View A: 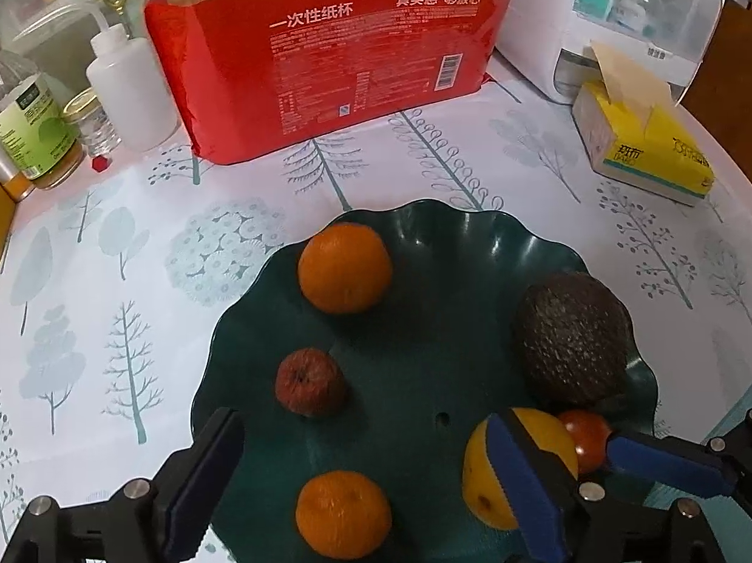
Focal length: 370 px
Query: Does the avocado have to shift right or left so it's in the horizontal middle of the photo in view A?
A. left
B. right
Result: A. left
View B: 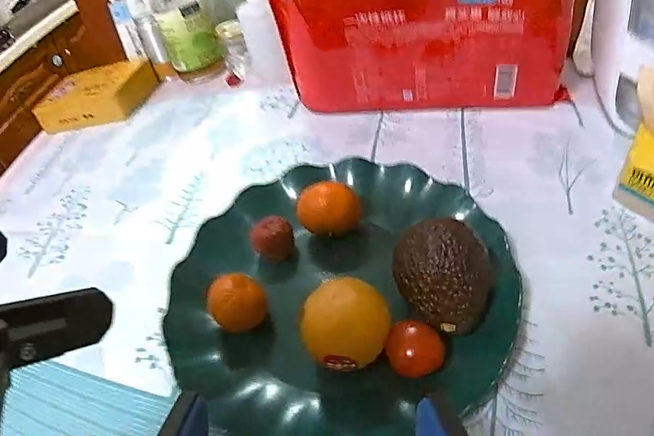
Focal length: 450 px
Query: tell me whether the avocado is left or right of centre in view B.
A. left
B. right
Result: B. right
